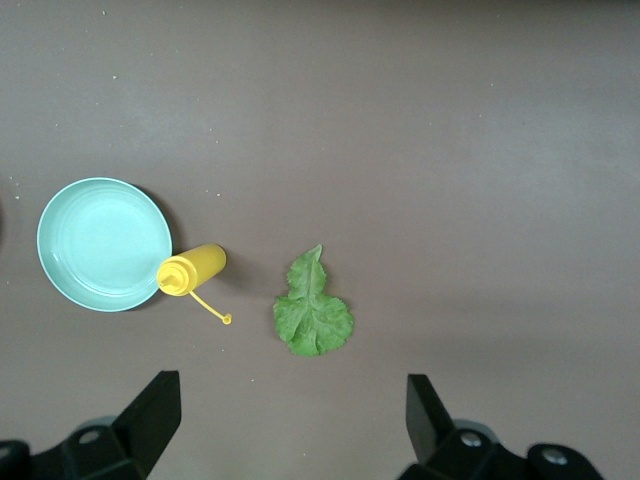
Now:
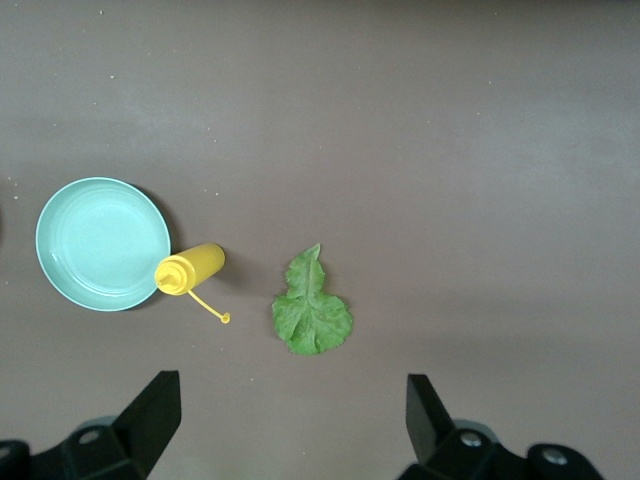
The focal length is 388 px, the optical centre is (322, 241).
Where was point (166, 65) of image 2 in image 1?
[168, 66]
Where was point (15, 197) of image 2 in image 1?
[16, 197]
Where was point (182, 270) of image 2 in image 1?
[184, 271]
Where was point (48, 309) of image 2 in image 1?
[49, 309]
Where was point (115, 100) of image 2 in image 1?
[117, 100]
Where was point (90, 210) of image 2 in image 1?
[91, 210]
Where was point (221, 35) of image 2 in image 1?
[223, 36]
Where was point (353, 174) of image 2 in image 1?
[355, 175]
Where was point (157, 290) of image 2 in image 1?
[158, 291]
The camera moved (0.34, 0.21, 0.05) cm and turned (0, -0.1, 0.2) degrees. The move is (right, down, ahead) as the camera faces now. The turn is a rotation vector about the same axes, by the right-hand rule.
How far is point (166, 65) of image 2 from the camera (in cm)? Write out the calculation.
Match in image 1: (168, 66)
Lens distortion: small
Corrected for the turn = (168, 66) rotated by (0, 0.1, -0.2) degrees = (168, 67)
Parallax in x = 168 − 166 = 2 px, too small to triangulate
Estimated depth ≈ 55.3 cm
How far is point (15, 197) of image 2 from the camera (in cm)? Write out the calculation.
Match in image 1: (16, 197)
Lens distortion: small
Corrected for the turn = (16, 197) rotated by (0, 0.1, -0.2) degrees = (17, 198)
Parallax in x = 17 − 15 = 2 px, too small to triangulate
Estimated depth ≈ 58.0 cm
